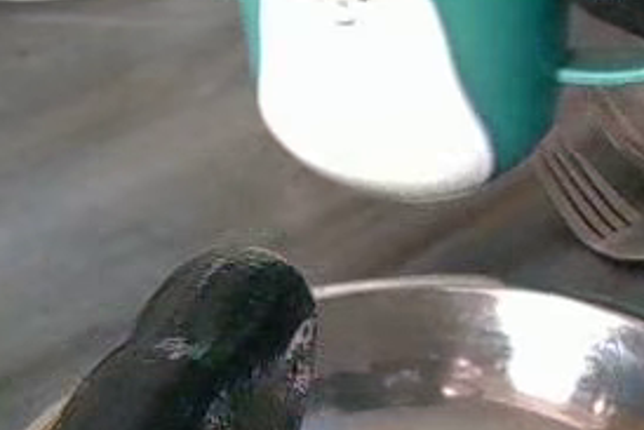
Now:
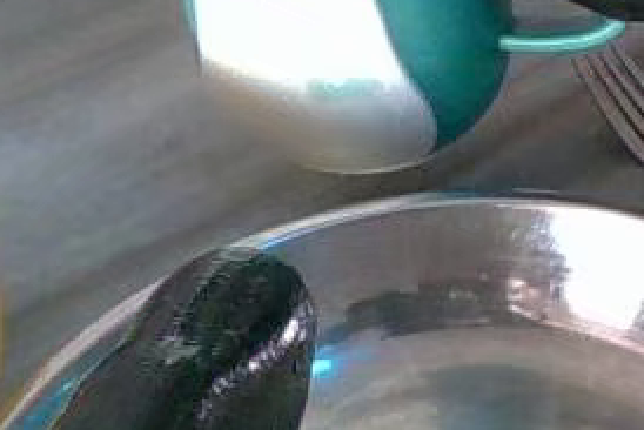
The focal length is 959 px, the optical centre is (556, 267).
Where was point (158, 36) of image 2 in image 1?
[120, 121]
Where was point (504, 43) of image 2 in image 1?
moved
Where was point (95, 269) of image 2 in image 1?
[58, 347]
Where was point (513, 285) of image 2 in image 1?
[459, 364]
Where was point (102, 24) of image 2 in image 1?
[69, 109]
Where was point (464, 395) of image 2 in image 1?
out of view
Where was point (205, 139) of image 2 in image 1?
[168, 222]
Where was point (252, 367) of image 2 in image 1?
on the gripper
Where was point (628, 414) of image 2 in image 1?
out of view
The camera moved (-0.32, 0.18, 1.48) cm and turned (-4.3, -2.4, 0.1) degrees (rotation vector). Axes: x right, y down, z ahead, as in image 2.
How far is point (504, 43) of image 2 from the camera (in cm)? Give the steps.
Match in image 1: it moved, so can't triangulate
Depth by eye: about 21.6 cm
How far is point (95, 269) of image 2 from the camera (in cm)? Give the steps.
Match in image 1: (58, 347)
Lens distortion: small
With the camera's turn undone = (58, 347) rotated by (4.3, 2.4, -0.1) degrees = (110, 275)
Shift in x = 110 - 95 = 15 px
Pixels from centre = 110 - 556 = -446 px
Depth = (focal length * move right - pixels from centre * move ahead) / shift = (959 * (-0.32) - (-446) * 1.48) / 15 = (-306.88 - (-660.08)) / 15 = 353.2 / 15 = 23.5 cm
